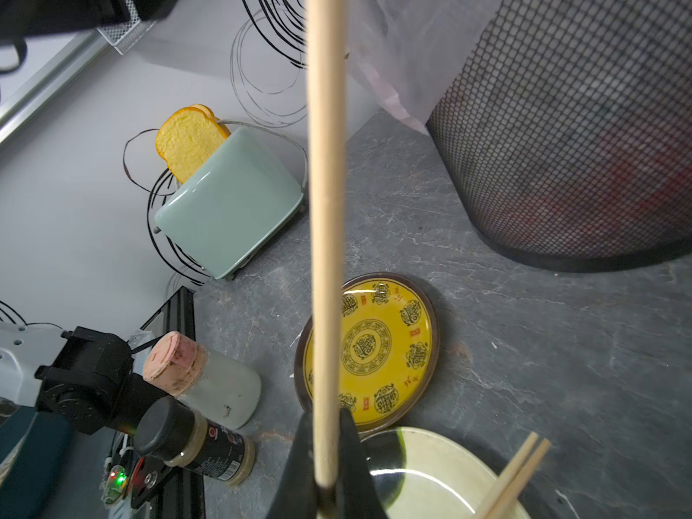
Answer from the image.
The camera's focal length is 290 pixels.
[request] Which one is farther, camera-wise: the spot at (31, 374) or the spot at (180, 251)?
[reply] spot at (180, 251)
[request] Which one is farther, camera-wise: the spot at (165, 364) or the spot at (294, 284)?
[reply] spot at (294, 284)
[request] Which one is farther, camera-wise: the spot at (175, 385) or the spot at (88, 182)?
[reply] spot at (88, 182)
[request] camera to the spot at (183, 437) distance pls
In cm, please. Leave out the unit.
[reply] 22.1
